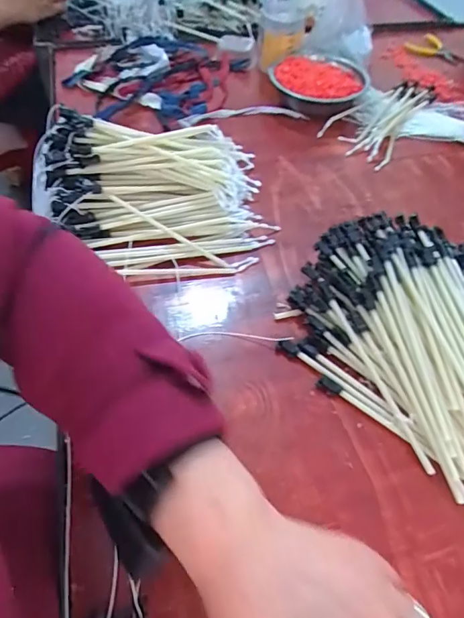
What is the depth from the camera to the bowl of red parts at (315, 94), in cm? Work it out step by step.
Edge pixels: (268, 72), (367, 87)
Actual span parallel to the image plane ≈ 16.9 cm
Apparent span = √((367 − 268)² + (87 − 72)²) = 100 px
Focal length ≈ 430 px
Distance from the camera = focal length × actual span ÷ apparent span = 430 × 16.9 ÷ 100 = 72.7 cm
